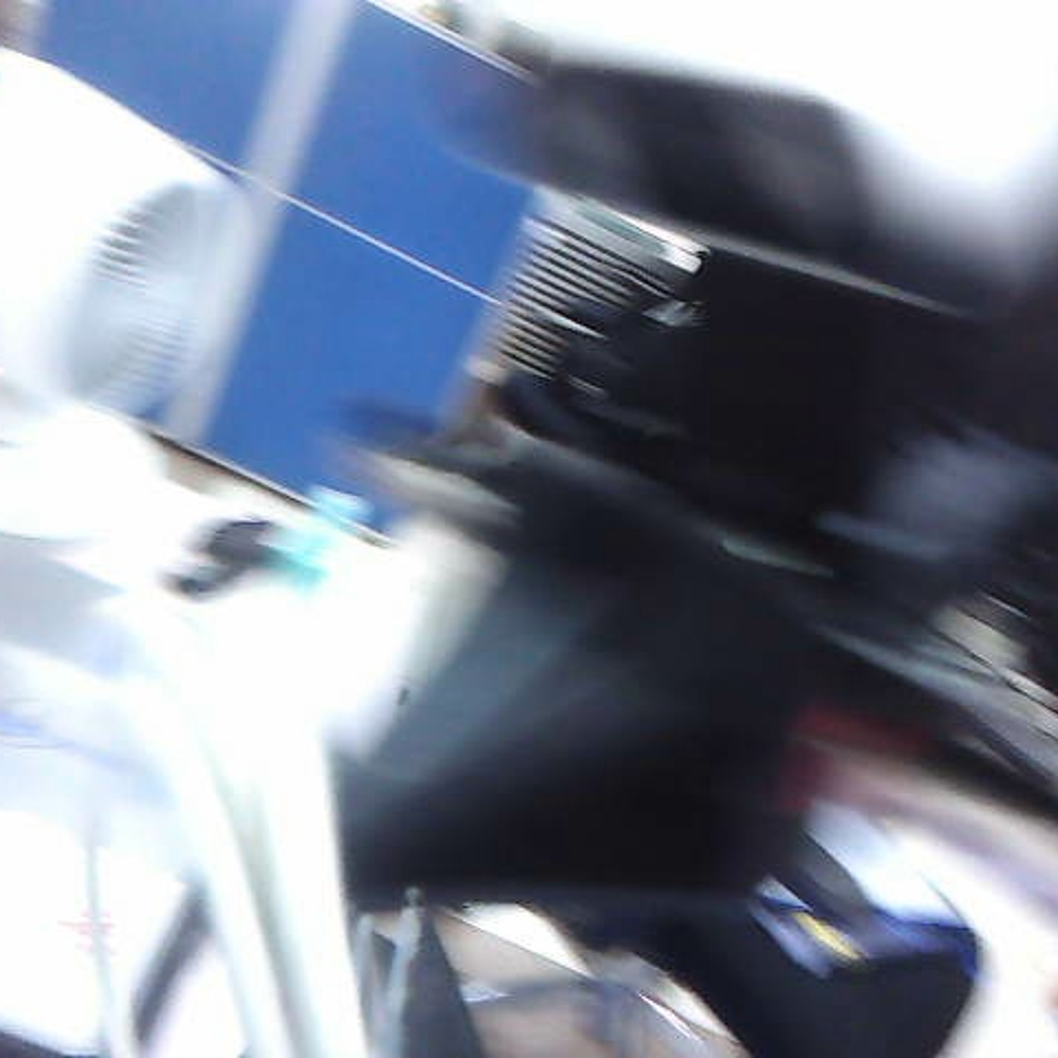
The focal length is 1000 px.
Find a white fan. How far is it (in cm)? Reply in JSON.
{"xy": [69, 236], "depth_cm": 61.0}
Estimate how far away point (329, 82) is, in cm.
235.9
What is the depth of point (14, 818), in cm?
49.5
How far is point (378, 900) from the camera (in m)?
0.118
